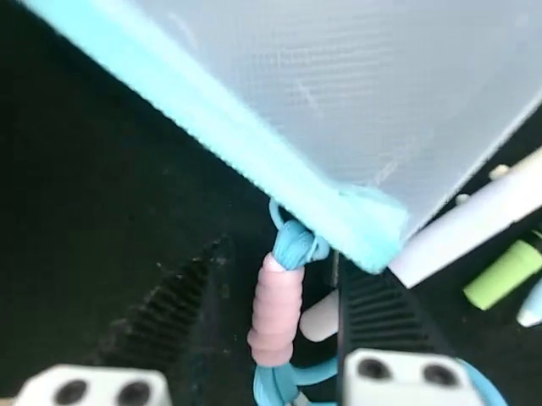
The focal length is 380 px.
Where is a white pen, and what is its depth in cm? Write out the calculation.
Pixel: (474, 229)
Edge pixels: (462, 203), (488, 239)
Size in the image = √((488 - 462)² + (239 - 203)²) = 44 px
True size ≈ 1.3 cm
Depth = focal length × true size / size in the image = 380 × 1.3 / 44 = 11.2 cm
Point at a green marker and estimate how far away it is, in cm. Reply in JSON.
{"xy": [504, 274], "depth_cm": 12.7}
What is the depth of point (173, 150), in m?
0.115
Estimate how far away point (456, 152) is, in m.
0.119
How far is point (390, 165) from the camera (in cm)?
12.0
